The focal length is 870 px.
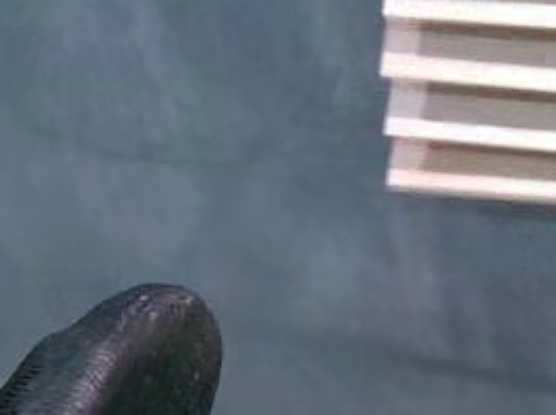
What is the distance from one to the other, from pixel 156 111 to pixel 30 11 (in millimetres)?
80

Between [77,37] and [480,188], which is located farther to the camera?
[77,37]

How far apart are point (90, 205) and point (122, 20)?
0.139 m

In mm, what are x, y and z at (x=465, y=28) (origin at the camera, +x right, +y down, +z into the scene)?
(76, -72, 346)

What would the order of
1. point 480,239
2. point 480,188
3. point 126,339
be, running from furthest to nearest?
point 480,239, point 480,188, point 126,339

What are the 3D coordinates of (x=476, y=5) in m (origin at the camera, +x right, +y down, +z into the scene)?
(0.078, -0.080, 0.337)

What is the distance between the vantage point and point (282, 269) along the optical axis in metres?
0.530

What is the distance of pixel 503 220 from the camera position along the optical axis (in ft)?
1.449

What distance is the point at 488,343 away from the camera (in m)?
0.506

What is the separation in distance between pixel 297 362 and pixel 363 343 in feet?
0.190

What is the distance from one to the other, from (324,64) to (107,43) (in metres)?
0.120

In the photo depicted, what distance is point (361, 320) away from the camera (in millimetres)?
533

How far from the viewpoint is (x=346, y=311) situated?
53.2cm

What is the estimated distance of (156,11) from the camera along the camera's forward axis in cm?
44.9

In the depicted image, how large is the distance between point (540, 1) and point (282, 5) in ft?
0.443

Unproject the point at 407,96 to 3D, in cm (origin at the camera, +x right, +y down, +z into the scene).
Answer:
(5.7, -4.8, 37.2)

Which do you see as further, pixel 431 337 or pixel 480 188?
pixel 431 337

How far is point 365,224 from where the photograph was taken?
0.483 metres

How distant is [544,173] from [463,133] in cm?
4.1

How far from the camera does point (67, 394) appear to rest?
0.073 meters

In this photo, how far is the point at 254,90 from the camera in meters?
0.456

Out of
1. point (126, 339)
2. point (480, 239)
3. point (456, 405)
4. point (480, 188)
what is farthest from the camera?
point (456, 405)

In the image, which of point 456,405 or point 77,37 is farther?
point 456,405
